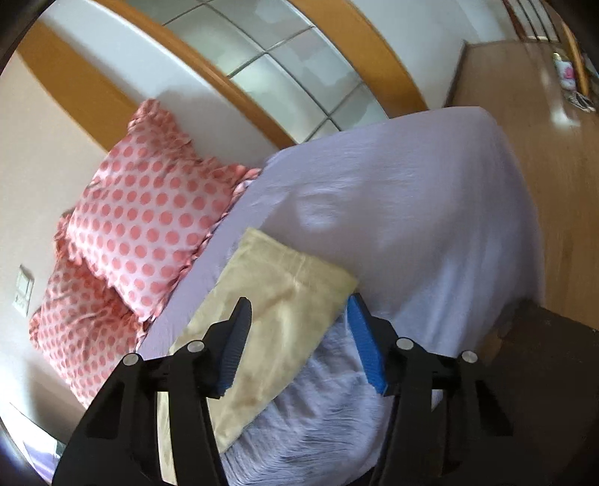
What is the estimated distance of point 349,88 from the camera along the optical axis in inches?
45.56

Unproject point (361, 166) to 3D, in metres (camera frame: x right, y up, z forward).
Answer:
(0.059, 0.073, 0.203)

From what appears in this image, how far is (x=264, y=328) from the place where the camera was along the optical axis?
0.508 feet

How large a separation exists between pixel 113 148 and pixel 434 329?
0.635 meters

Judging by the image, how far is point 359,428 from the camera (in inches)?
2.92

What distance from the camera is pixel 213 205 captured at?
0.440 m

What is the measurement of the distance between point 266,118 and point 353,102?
2.760 feet

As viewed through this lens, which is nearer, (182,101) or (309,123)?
(182,101)

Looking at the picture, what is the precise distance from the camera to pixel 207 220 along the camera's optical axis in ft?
1.419

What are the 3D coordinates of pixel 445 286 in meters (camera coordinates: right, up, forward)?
(0.067, -0.020, 0.088)

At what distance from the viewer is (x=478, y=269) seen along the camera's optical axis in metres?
0.080

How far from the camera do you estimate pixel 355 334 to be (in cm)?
9.9

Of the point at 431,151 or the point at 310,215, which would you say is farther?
the point at 310,215

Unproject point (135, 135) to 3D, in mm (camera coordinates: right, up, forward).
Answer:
(-388, 256, 400)

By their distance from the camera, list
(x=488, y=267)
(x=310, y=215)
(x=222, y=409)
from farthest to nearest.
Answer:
(x=310, y=215)
(x=222, y=409)
(x=488, y=267)

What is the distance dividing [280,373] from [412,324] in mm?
79

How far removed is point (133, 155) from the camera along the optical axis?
0.397 metres

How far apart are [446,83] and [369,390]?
2284 mm

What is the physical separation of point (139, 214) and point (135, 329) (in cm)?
29.0

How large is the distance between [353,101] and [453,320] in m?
1.462

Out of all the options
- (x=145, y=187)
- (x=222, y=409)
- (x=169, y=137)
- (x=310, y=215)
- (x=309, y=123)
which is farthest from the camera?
(x=309, y=123)

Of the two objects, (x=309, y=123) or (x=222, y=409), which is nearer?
(x=222, y=409)

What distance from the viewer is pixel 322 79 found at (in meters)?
1.056
